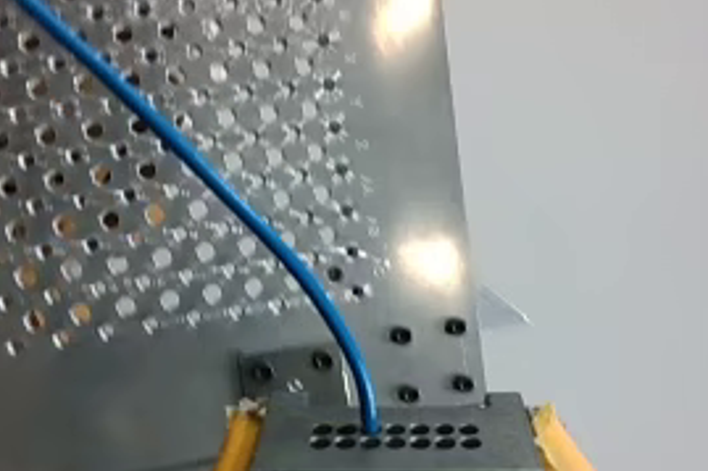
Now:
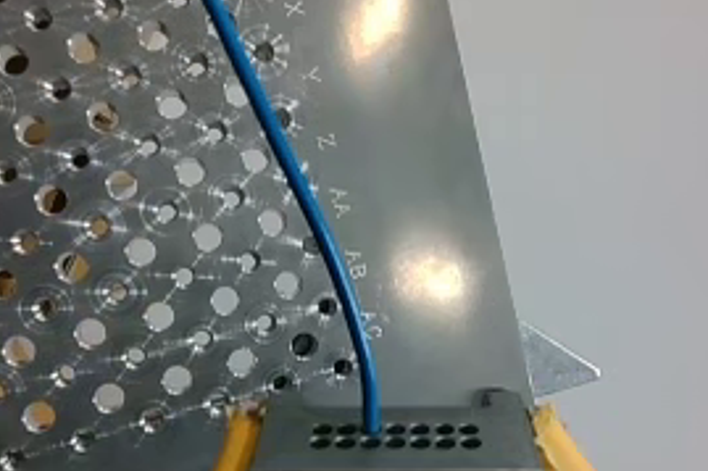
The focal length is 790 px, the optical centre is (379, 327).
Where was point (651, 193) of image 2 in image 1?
[577, 201]
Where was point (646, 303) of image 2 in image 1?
[566, 276]
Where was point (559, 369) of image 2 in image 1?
[499, 312]
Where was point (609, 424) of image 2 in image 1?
[532, 356]
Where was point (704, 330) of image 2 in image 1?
[605, 299]
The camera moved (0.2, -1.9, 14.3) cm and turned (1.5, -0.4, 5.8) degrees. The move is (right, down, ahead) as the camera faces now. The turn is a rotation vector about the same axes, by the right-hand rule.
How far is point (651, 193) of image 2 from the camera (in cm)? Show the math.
In image 1: (577, 201)
Lens distortion: small
Without the rotation = (577, 201) rotated by (-1.5, 0.4, -5.8) degrees = (569, 202)
Disparity in x = 569 - 651 = -82 px
Pixels from centre = 569 - 379 = 190 px
Depth = (focal length * move right - pixels from centre * move ahead) / disparity = (790 * 0.2 - 190 * 14.3) / (-82) = (158 - 2717) / (-82) = -2559 / (-82) = 31.2 cm
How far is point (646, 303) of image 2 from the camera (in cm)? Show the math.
In image 1: (566, 276)
Lens distortion: small
Without the rotation = (566, 276) rotated by (-1.5, 0.4, -5.8) degrees = (566, 278)
Disparity in x = 566 - 646 = -80 px
Pixels from centre = 566 - 379 = 187 px
Depth = (focal length * move right - pixels from centre * move ahead) / disparity = (790 * 0.2 - 187 * 14.3) / (-80) = (158 - 2674.1) / (-80) = -2516.1 / (-80) = 31.5 cm
